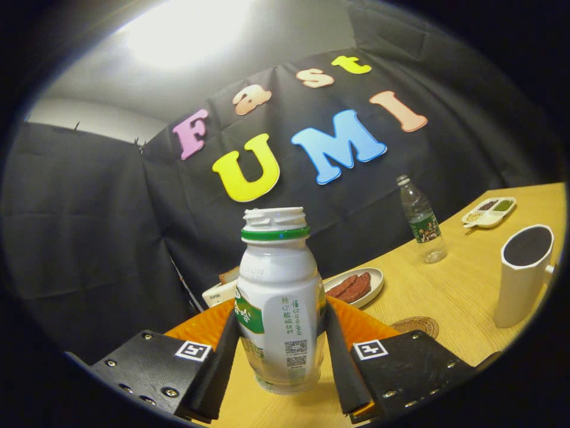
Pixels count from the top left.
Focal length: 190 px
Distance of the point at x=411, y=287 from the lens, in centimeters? 26.0 cm
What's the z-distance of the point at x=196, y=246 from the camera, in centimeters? 89.5 cm
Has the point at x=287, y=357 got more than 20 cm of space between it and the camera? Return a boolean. false
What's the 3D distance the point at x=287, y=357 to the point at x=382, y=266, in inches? 15.6 in
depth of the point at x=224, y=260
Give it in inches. 33.3 in
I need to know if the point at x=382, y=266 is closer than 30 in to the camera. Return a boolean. true
